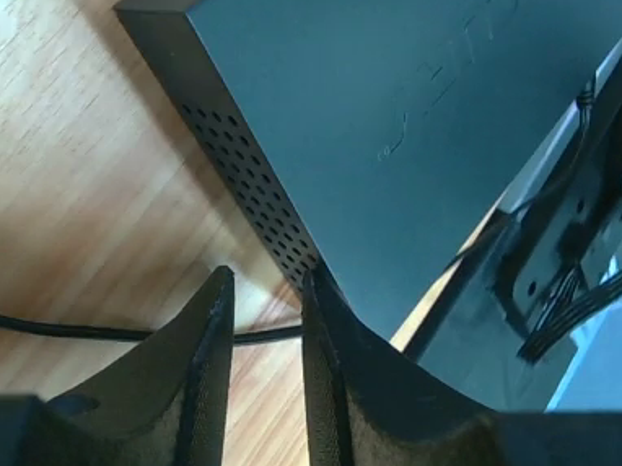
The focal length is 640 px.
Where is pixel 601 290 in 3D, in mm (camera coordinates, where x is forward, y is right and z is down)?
(267, 118, 23)

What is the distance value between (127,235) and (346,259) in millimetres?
48

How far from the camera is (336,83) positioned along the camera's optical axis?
0.412ft

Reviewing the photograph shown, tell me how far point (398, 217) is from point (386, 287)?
1.7cm

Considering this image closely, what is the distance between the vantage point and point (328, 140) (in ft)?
0.422

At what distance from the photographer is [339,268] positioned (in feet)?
0.467

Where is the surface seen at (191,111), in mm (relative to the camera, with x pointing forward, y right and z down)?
(126, -24, -24)

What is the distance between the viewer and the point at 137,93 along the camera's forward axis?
0.124m

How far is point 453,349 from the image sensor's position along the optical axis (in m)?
0.240

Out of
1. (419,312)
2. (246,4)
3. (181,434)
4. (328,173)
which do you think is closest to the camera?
(181,434)

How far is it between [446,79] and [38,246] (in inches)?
3.83

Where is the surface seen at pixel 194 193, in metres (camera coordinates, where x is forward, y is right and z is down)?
(0.141, -0.026, -0.009)

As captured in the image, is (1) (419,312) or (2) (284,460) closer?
(2) (284,460)

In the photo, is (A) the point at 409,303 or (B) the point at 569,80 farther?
(B) the point at 569,80

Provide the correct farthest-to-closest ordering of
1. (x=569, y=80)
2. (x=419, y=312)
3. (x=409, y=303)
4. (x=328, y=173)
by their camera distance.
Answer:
(x=419, y=312) > (x=569, y=80) > (x=409, y=303) > (x=328, y=173)

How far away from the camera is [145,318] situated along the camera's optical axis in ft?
0.464

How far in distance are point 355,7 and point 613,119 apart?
174mm

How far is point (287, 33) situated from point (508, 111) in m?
0.080

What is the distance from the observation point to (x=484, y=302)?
24.6 cm

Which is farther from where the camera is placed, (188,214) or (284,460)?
(284,460)

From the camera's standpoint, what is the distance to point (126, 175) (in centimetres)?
12.7

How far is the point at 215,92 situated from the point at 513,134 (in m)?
0.096

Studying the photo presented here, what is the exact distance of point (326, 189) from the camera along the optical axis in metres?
0.132
